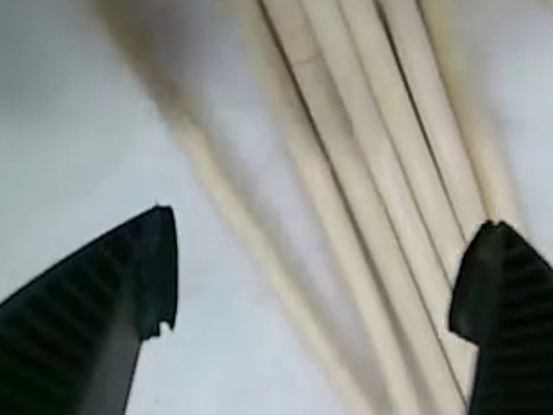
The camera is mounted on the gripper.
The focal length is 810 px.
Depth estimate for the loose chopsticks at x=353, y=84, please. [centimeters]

roughly 15.1 centimeters

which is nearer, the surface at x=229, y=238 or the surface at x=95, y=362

the surface at x=95, y=362

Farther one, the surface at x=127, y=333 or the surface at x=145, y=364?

the surface at x=145, y=364

